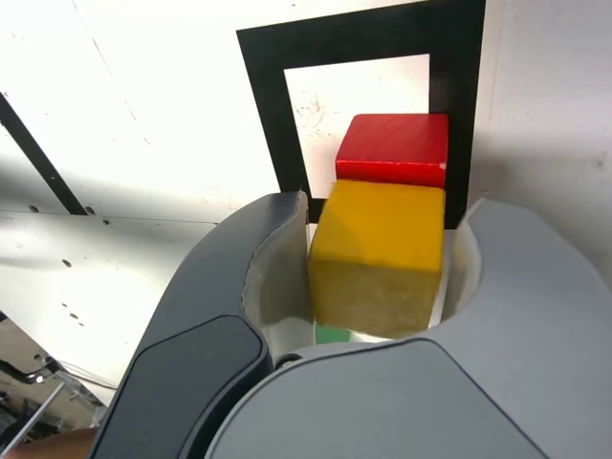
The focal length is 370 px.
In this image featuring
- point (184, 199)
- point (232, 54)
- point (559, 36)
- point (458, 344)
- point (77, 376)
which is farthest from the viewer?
point (77, 376)

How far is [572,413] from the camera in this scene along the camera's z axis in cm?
5.2

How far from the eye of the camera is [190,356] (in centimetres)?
7.1

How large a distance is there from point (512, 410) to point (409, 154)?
0.328 ft

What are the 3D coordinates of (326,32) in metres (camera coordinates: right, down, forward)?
(0.009, -0.080, 0.150)

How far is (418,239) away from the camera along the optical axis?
116 millimetres

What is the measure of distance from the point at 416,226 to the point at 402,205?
0.01m

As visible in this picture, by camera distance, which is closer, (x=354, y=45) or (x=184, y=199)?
(x=354, y=45)

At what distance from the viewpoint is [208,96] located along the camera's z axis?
186 mm

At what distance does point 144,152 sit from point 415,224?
0.570ft

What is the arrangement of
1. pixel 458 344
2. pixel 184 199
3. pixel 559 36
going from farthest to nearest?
pixel 184 199 → pixel 559 36 → pixel 458 344

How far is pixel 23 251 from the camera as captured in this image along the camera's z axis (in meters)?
0.36

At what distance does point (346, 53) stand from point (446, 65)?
40mm

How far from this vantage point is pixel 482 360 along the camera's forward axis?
0.196 feet

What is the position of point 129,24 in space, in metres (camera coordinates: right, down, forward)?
(-0.081, -0.097, 0.173)

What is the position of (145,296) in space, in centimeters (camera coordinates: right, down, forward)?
(-14.7, 6.2, 34.7)

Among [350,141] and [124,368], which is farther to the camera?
[124,368]

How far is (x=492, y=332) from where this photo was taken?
64 millimetres

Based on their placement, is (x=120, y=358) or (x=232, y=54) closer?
(x=232, y=54)

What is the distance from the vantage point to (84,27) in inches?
7.14

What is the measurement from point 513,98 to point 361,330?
0.11 metres

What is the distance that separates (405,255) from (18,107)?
257 millimetres

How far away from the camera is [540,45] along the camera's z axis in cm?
13.1
